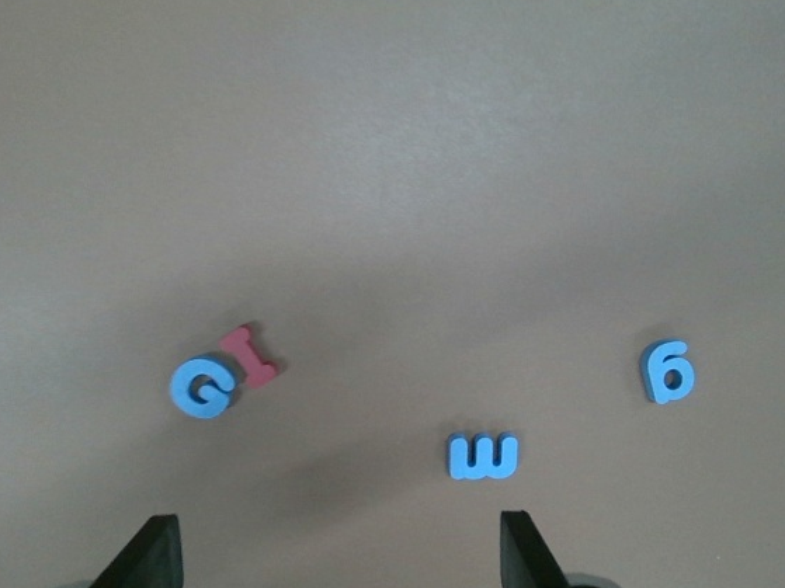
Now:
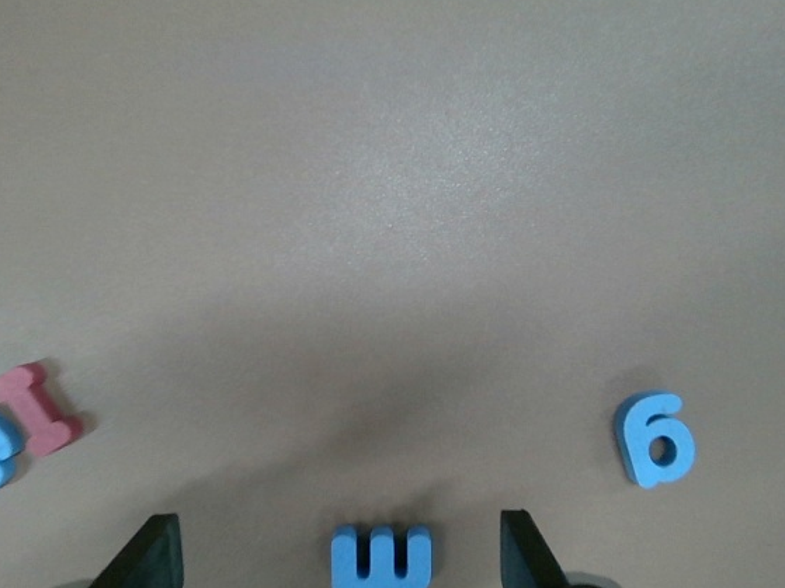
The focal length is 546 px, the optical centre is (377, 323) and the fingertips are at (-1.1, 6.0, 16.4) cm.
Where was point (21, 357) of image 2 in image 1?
[238, 320]
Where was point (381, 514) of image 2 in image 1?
[482, 424]
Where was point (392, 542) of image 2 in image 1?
[491, 442]
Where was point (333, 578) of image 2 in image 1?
[451, 467]
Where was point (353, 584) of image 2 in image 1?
[464, 470]
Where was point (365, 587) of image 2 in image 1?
[472, 472]
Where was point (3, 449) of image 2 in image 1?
[229, 384]
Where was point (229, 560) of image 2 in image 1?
[379, 456]
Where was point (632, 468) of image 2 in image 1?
[652, 391]
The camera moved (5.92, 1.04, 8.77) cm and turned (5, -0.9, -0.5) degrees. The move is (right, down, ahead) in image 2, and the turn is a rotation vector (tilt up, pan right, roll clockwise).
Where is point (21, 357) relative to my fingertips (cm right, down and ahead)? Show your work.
Match in image 1: (238, 320)
Lens distortion: small
Corrected for the turn = (238, 320) rotated by (-5, 0.9, 0.5) degrees = (246, 366)
Shift in x = 246 - 21 = 225 px
Pixels from centre = 246 - 377 = -131 px
Depth = (focal length × move right - pixels from centre × move ahead) / shift = (546 × 5.92 - (-131) × 8.77) / 225 = (3232.32 - (-1148.87)) / 225 = 4381.19 / 225 = 19.5 cm
Right of the camera ≈ -12.9 cm
Down from the camera ≈ 1.2 cm
From the fingertips = (right, down, depth) - fingertips = (-12.9, 1.2, 19.5) - (-1.1, 6.0, 16.4) = (-11.8, -4.8, 3.1) cm
Between the fingers? no
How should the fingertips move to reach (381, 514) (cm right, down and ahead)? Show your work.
Match in image 1: (482, 424)
Lens distortion: small
Corrected for the turn = (482, 424) rotated by (-5, 0.9, 0.5) degrees = (492, 476)
Shift in x = 492 - 381 = 111 px
Pixels from centre = 492 - 377 = 115 px
Depth = (focal length × move right - pixels from centre × move ahead) / shift = (546 × 5.92 - 115 × 8.77) / 111 = (3232.32 - 1008.55) / 111 = 2223.77 / 111 = 20.0 cm
Right of the camera = (x - centre x) × depth / focal length = (381 - 377) × 20.0 / 546 = 0.1 cm
Down from the camera = (y - centre y) × depth / focal length = (514 - 323) × 20.0 / 546 = 7.0 cm
From the fingertips = (right, down, depth) - fingertips = (0.1, 7.0, 20.0) - (-1.1, 6.0, 16.4) = (1.2, 1.0, 3.6) cm
Between the fingers? no
